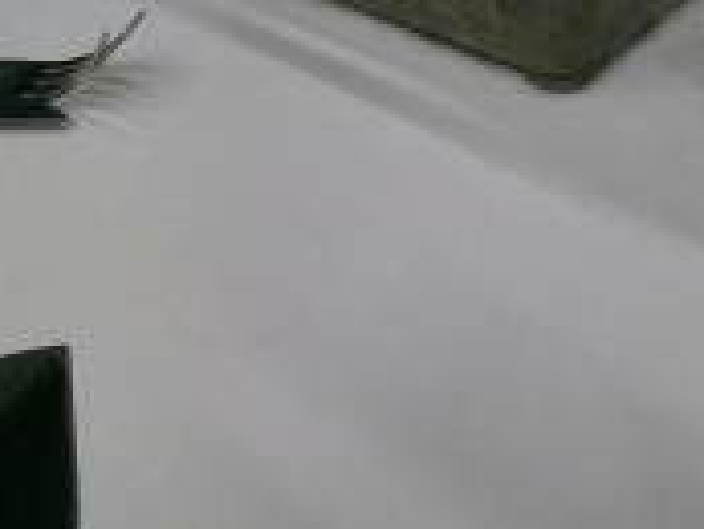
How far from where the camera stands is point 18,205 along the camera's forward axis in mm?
222

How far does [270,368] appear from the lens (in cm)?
17.4

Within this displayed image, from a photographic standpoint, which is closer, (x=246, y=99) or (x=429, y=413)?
(x=429, y=413)

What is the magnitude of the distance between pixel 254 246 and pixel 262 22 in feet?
0.323

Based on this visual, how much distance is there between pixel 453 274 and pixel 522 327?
2.0 cm

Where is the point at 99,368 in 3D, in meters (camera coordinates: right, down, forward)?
(-0.052, 0.021, 0.180)

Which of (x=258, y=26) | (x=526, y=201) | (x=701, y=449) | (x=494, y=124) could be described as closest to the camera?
(x=701, y=449)

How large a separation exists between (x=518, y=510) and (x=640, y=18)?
145 mm

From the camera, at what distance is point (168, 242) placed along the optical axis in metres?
0.205

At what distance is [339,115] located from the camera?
232mm

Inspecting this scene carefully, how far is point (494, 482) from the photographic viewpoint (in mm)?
149

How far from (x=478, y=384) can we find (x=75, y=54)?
175mm

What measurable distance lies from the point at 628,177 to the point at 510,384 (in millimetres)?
65

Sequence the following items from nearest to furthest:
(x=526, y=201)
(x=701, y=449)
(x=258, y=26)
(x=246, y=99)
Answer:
(x=701, y=449)
(x=526, y=201)
(x=246, y=99)
(x=258, y=26)

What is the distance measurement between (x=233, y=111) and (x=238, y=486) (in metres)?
0.116

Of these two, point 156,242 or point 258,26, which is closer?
point 156,242

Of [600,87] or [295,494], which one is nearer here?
[295,494]

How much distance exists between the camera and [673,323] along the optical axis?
0.169m

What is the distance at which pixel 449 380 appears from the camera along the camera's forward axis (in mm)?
166

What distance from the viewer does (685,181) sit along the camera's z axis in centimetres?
19.8

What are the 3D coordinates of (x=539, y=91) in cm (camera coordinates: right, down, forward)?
(4.7, -4.3, 22.8)

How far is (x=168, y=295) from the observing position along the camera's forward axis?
0.192m

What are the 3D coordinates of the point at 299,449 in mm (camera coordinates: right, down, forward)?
(-10, 34, 159)
